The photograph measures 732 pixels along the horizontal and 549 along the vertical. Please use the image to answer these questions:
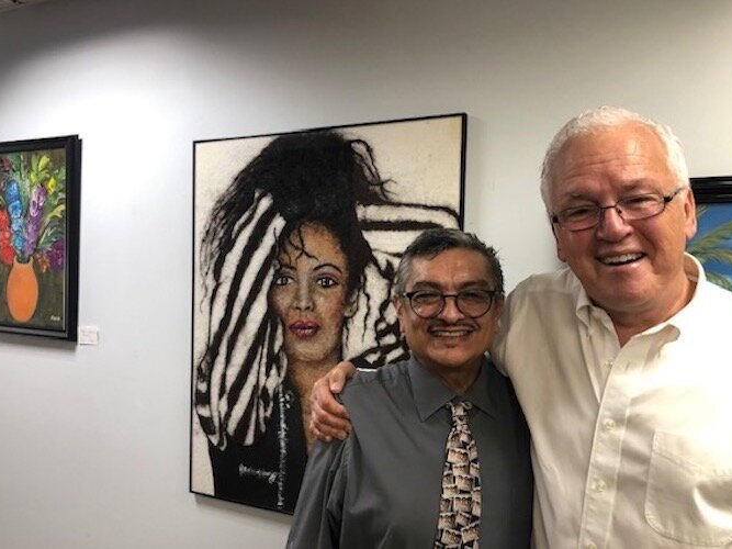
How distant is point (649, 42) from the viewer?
1583 millimetres

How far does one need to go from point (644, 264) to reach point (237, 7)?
1.71 m

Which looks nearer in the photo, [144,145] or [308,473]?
[308,473]

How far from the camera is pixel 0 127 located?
9.00 ft

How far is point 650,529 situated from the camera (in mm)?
1056

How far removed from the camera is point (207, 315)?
2197mm

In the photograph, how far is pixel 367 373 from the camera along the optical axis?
1365mm

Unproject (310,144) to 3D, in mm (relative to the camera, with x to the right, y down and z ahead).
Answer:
(-180, -418, 1993)

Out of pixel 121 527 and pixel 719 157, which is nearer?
pixel 719 157

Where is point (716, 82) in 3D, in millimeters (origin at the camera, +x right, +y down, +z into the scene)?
(847, -464, 1525)

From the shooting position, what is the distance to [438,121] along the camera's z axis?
1.80 metres

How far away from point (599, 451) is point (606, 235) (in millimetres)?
382

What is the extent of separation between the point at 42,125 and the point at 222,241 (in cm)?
113

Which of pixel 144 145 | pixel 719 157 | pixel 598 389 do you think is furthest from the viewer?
pixel 144 145

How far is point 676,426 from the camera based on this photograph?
1.06 m

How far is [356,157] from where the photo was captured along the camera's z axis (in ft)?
6.30

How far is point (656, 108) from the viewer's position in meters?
1.58

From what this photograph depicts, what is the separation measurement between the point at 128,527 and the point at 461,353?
187 cm

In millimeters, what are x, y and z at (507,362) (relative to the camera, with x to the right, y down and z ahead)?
(300, 188, 1327)

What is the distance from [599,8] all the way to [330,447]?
130 centimetres

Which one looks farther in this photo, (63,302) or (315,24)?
(63,302)

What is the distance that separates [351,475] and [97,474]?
1.75 metres

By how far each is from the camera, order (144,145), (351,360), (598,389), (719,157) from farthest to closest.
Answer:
(144,145)
(351,360)
(719,157)
(598,389)
